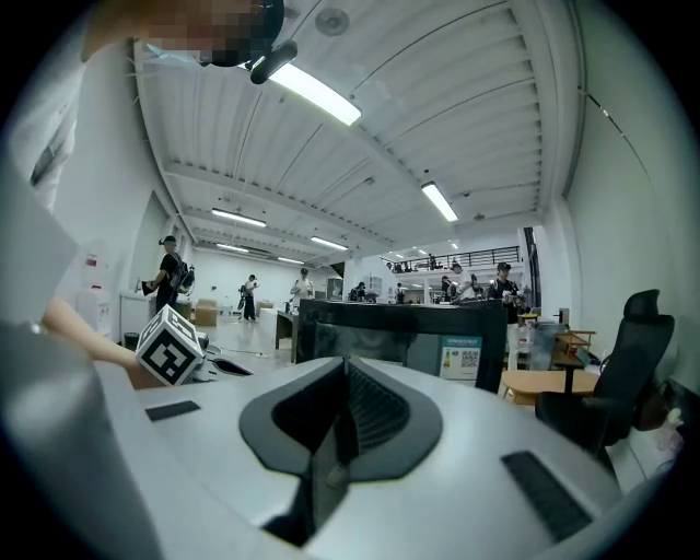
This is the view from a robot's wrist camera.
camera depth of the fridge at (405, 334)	26 cm
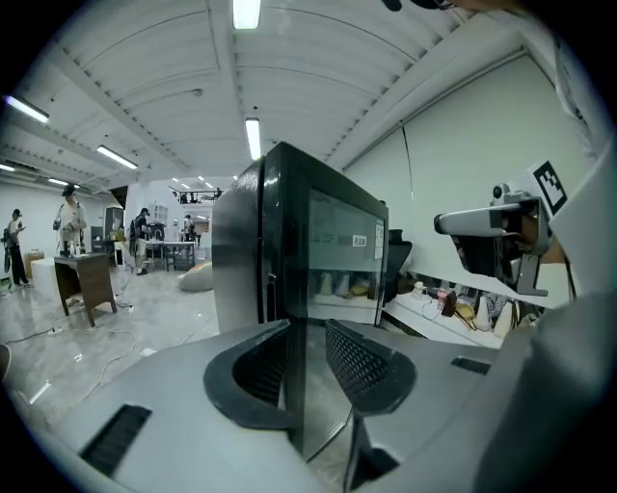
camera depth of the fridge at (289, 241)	15 cm
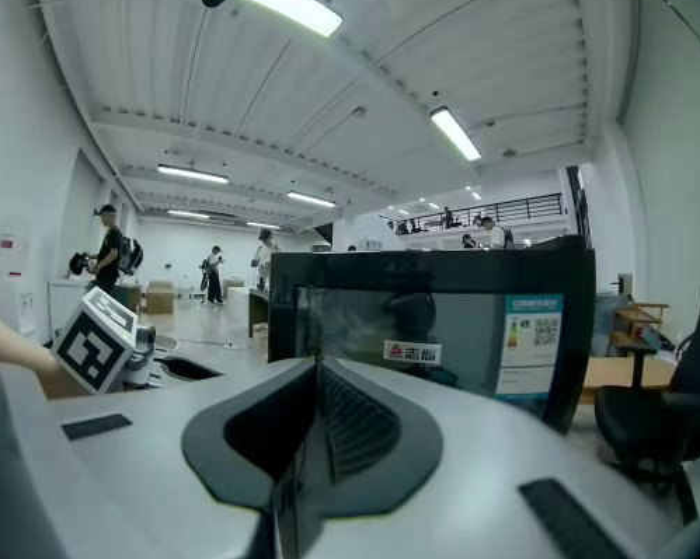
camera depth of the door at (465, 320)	21 cm
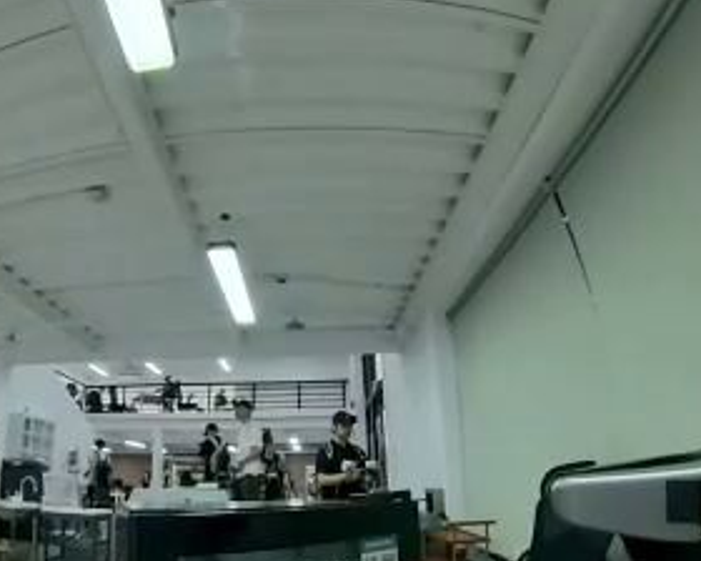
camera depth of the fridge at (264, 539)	33 cm
